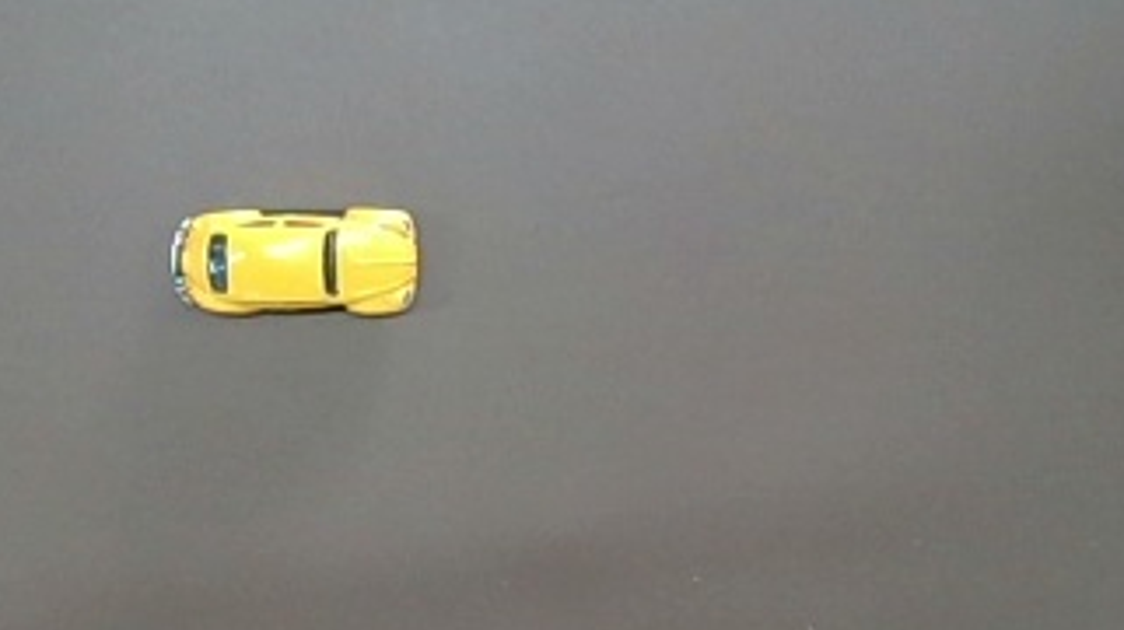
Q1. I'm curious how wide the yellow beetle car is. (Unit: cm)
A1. 4.4 centimetres

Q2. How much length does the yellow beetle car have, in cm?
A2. 11.0 centimetres

